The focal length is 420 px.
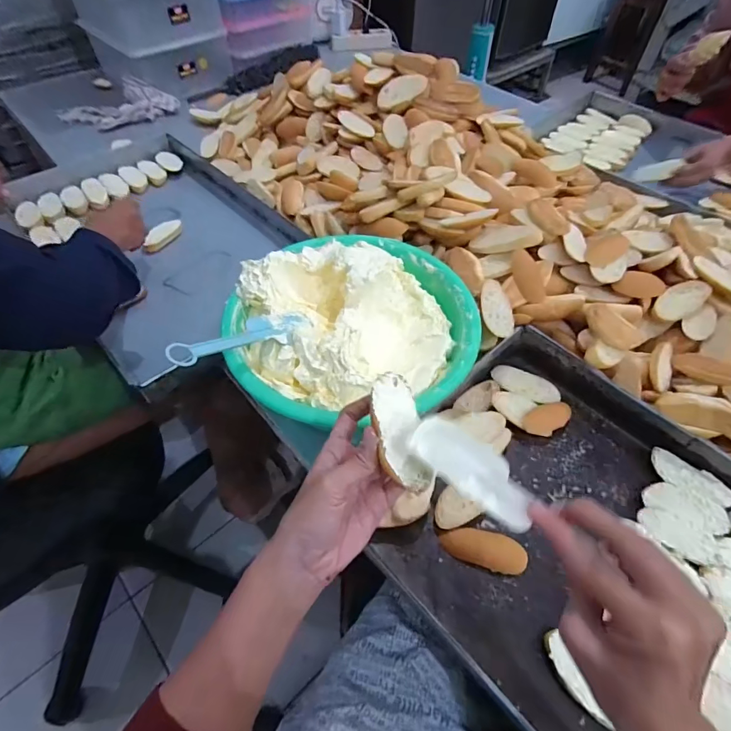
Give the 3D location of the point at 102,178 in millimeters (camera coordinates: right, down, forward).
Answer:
(-531, -379, 853)

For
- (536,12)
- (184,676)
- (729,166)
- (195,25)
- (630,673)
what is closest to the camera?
(630,673)

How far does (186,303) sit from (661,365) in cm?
70.3

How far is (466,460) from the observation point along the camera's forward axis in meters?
0.297

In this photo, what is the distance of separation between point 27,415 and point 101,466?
0.423ft

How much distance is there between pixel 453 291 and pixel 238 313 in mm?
280

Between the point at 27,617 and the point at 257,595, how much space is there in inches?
38.72

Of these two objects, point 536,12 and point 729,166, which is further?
point 536,12

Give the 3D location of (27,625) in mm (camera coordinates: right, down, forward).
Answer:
(-734, 564, 916)

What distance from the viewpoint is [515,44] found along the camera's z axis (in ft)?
7.105

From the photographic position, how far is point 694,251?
599 millimetres

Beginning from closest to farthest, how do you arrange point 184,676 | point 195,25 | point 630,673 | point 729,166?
point 630,673
point 184,676
point 729,166
point 195,25

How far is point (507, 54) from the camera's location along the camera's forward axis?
2.173 m

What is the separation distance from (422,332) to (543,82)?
2483mm

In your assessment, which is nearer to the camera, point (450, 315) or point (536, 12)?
point (450, 315)

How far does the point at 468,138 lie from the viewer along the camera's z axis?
79.2 cm

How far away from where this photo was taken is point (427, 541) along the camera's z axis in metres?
0.469

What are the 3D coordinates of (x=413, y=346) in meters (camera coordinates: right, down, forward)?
(0.063, -0.025, 0.548)

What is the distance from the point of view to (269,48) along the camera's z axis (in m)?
1.223

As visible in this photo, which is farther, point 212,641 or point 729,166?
point 729,166

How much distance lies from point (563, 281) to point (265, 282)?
1.373 feet

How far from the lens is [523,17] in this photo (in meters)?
2.080

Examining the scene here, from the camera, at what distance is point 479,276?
57.4cm
